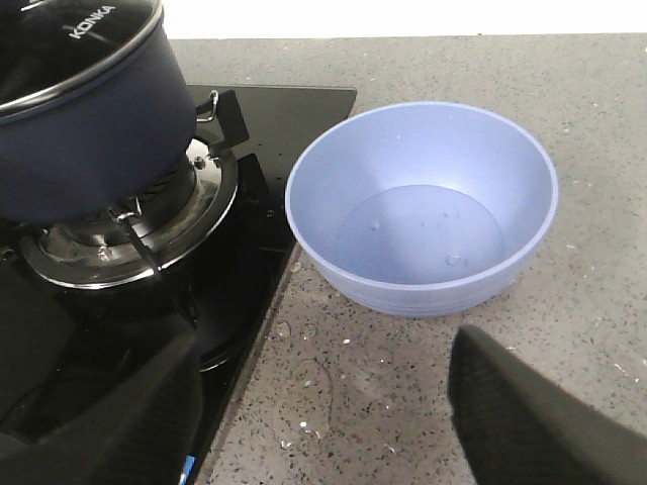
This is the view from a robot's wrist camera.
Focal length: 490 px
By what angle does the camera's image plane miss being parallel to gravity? Approximately 49°.
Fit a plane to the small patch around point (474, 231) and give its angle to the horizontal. Approximately 15°.
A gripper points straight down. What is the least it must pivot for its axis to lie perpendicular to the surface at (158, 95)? Approximately 85°.
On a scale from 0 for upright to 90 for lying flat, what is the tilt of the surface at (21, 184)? Approximately 3°.
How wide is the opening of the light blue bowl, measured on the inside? Approximately 14 cm.
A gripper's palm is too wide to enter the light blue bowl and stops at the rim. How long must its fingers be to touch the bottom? Approximately 6 cm.
